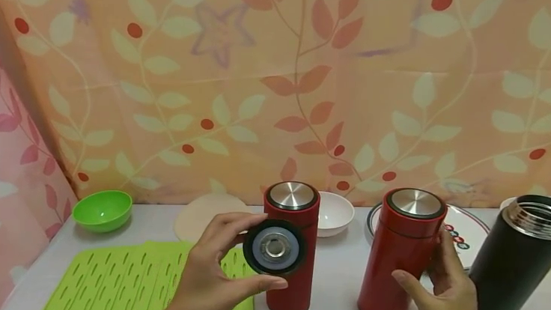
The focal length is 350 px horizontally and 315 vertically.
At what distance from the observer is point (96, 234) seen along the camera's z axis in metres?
0.624

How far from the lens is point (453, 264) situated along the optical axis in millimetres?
406

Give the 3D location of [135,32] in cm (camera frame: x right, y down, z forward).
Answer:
(-21.4, -20.8, 53.0)

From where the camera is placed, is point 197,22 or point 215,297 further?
point 197,22

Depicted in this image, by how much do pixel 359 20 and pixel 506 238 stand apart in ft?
1.194

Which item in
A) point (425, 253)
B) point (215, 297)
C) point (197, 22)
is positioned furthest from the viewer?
point (197, 22)

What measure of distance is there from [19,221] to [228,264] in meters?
0.398

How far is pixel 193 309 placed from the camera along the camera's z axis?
290 mm

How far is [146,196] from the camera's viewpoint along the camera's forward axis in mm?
734

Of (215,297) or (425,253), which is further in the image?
(425,253)

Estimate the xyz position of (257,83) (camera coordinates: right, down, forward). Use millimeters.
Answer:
(-30, -130, 586)

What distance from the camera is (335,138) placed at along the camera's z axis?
0.647 meters

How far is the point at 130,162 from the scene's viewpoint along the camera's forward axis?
2.195ft

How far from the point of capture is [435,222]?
391 millimetres

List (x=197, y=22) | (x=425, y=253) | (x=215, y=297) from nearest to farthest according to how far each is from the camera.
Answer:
(x=215, y=297) < (x=425, y=253) < (x=197, y=22)

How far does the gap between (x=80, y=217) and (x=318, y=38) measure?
0.563 meters

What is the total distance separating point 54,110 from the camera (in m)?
0.586

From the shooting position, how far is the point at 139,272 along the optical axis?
0.554 metres

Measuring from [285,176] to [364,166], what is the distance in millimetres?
146

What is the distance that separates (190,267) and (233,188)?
42.0 cm

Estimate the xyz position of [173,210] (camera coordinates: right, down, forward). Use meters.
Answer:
(-0.209, 0.126, 0.694)

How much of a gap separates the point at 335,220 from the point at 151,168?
15.23 inches
